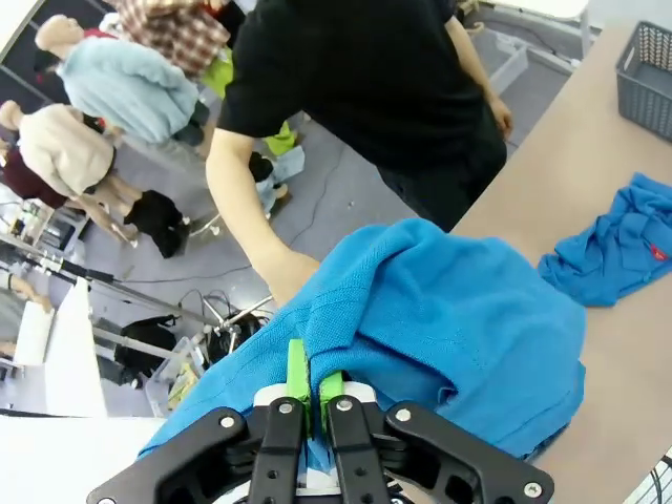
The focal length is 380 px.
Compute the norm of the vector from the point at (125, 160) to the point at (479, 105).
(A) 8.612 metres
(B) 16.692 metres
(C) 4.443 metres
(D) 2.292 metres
(C) 4.443 metres
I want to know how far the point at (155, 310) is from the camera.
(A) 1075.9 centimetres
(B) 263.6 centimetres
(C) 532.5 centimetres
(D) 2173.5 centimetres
(B) 263.6 centimetres
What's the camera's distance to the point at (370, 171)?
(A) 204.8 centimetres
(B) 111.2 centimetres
(A) 204.8 centimetres
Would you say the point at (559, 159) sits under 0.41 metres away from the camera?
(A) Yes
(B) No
(B) No
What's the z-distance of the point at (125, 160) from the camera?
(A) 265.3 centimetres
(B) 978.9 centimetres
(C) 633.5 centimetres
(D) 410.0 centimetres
(D) 410.0 centimetres
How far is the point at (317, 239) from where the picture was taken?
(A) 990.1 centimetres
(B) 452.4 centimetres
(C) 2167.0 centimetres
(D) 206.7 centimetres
(D) 206.7 centimetres
